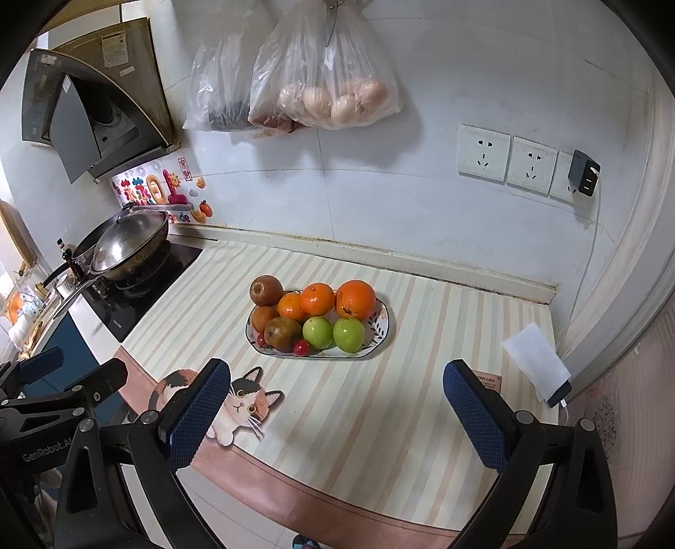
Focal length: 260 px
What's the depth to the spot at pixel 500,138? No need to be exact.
31 centimeters
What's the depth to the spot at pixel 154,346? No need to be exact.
51 centimeters
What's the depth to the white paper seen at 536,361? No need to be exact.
37 centimeters
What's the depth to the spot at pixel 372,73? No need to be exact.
28 centimeters
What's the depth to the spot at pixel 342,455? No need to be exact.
33 centimeters
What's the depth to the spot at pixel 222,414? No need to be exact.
39 centimeters
